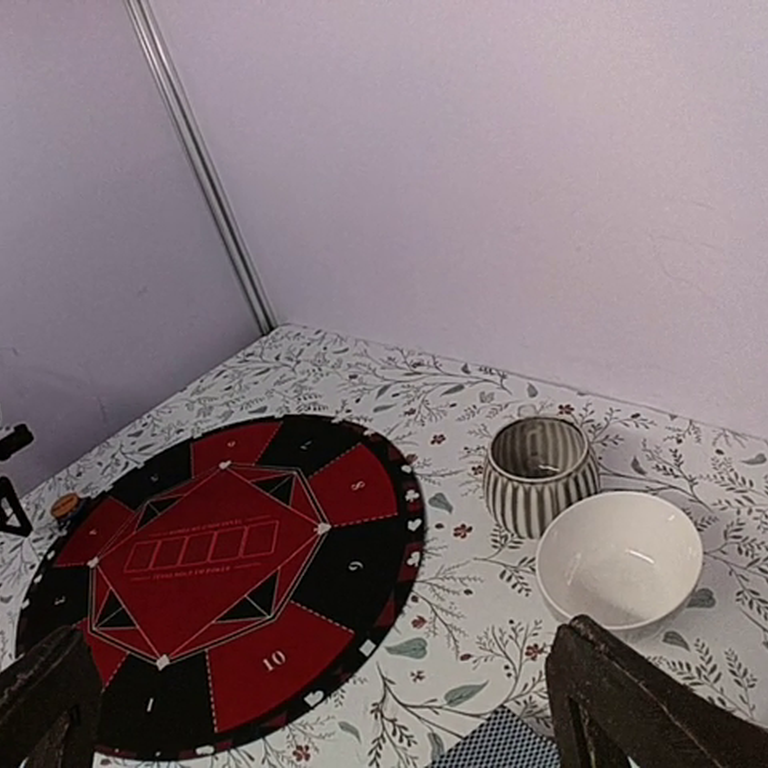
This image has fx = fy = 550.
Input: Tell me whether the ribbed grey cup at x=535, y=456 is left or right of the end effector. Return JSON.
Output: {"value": "right"}
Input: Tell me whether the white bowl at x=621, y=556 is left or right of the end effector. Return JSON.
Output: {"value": "right"}
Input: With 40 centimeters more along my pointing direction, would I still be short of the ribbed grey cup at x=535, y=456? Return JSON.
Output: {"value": false}
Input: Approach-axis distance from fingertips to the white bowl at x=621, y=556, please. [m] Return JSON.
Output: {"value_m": 0.193}
